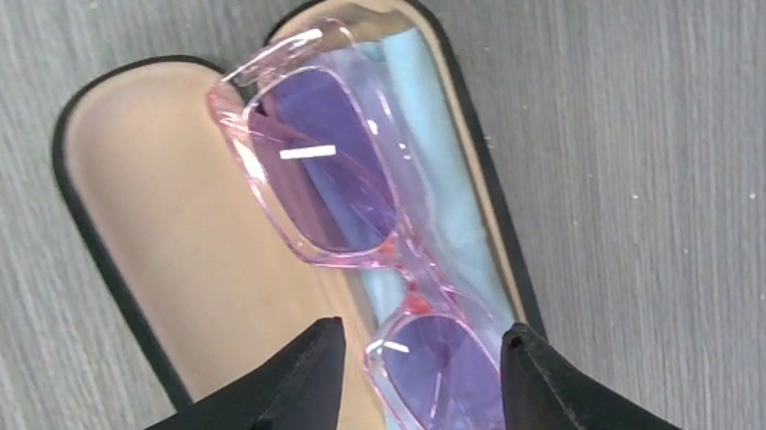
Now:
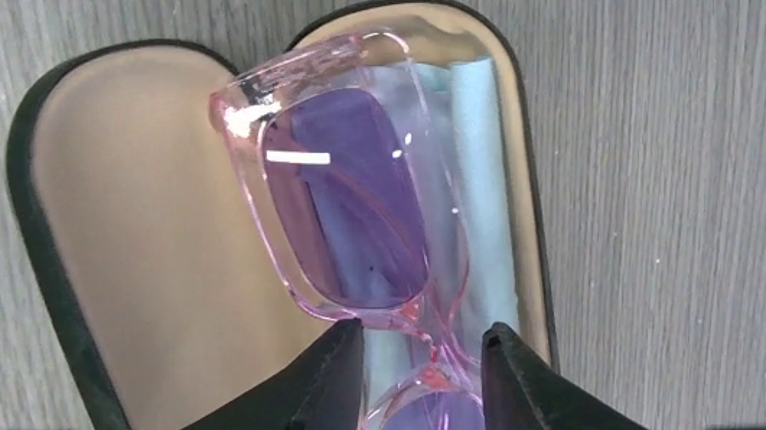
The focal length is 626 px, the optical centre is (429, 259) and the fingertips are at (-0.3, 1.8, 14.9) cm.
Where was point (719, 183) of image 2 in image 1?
[685, 122]
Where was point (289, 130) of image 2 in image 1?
[275, 114]
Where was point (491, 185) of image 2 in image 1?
[439, 137]
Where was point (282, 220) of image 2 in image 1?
[273, 187]
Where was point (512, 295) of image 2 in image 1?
[479, 229]
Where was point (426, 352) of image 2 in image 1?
[407, 283]
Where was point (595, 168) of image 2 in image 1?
[563, 118]
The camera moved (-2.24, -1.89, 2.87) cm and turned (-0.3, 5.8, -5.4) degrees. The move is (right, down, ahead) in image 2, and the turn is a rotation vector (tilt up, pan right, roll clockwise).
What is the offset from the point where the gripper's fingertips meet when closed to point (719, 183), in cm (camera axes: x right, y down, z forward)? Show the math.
Match in image 1: (685, 122)
Lens distortion: small
Corrected for the turn = (685, 122) rotated by (0.3, -5.8, 5.4) degrees = (625, 144)
Parallax in x = 625 - 719 = -94 px
Pixels from centre = 625 - 429 = 196 px
Depth = (focal length × move right - pixels from centre × move ahead) / parallax = (626 × (-2.24) - 196 × 2.87) / (-94) = (-1402.24 - 562.52) / (-94) = -1964.76 / (-94) = 20.9 cm
Right of the camera = (x - centre x) × depth / focal length = (719 - 429) × 20.9 / 626 = 9.7 cm
Down from the camera = (y - centre y) × depth / focal length = (183 - 259) × 20.9 / 626 = -2.5 cm
Offset = (right, down, depth) - fingertips = (9.7, -2.5, 20.9) - (-0.3, 1.8, 14.9) = (10.0, -4.3, 6.0) cm
Between the fingers? no
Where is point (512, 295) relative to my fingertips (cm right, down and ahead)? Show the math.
Match in image 1: (479, 229)
Lens distortion: small
Corrected for the turn = (479, 229) rotated by (0.3, -5.8, 5.4) degrees = (418, 228)
Parallax in x = 418 - 512 = -94 px
Pixels from centre = 418 - 429 = -11 px
Depth = (focal length × move right - pixels from centre × move ahead) / parallax = (626 × (-2.24) - (-11) × 2.87) / (-94) = (-1402.24 - (-31.57)) / (-94) = -1370.67 / (-94) = 14.6 cm
Right of the camera = (x - centre x) × depth / focal length = (512 - 429) × 14.6 / 626 = 1.9 cm
Down from the camera = (y - centre y) × depth / focal length = (295 - 259) × 14.6 / 626 = 0.8 cm
Offset = (right, down, depth) - fingertips = (1.9, 0.8, 14.6) - (-0.3, 1.8, 14.9) = (2.2, -1.0, -0.3) cm
Between the fingers? maybe
